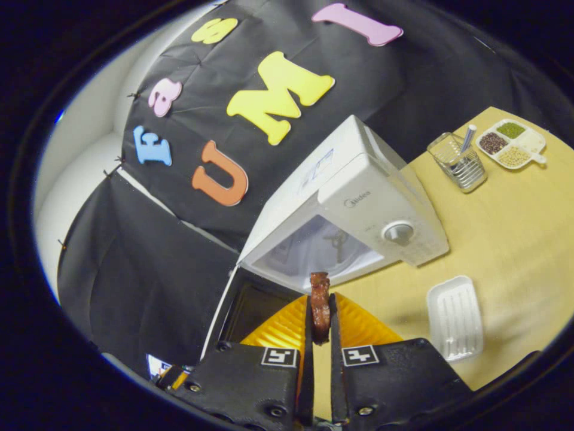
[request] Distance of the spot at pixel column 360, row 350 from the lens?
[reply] 0.059 m
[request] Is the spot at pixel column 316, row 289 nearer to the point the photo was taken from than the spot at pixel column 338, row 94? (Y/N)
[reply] Y
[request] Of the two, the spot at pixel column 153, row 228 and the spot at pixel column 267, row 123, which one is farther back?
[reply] The spot at pixel column 153, row 228
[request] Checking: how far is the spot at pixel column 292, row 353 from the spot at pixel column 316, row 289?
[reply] 0.069 m
